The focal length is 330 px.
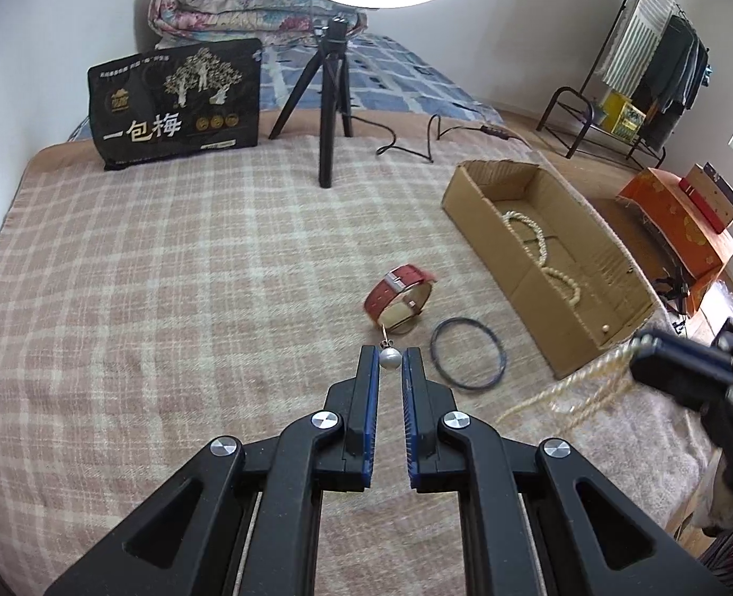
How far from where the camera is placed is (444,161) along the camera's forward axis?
0.458 m

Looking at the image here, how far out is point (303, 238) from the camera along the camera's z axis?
31.1 centimetres

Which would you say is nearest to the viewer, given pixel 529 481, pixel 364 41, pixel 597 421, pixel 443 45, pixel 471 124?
pixel 529 481

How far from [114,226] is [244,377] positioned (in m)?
0.229

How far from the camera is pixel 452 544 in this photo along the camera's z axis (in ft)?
0.582

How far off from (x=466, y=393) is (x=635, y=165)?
3.335 m

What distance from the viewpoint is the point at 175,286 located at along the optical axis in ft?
0.820

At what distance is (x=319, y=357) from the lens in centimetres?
24.6

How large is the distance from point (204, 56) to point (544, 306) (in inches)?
18.14

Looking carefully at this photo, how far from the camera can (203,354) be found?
225 mm

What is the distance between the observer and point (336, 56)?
299mm

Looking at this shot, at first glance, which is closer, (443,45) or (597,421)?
(597,421)

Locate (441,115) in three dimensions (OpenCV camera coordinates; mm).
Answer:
(159, -392, 615)

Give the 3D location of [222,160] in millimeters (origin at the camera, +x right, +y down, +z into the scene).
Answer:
(-187, -171, 361)

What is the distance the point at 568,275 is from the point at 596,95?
84.47 inches

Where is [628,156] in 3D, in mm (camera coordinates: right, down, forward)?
(2489, -1309, 2142)

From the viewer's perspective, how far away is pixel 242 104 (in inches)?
13.35

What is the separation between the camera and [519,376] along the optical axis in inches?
10.50

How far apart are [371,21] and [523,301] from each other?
5.133 feet

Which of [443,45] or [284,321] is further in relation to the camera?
[443,45]

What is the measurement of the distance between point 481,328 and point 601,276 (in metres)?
0.215

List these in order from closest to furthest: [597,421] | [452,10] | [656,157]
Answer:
1. [597,421]
2. [452,10]
3. [656,157]

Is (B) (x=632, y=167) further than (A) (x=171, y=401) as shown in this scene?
Yes
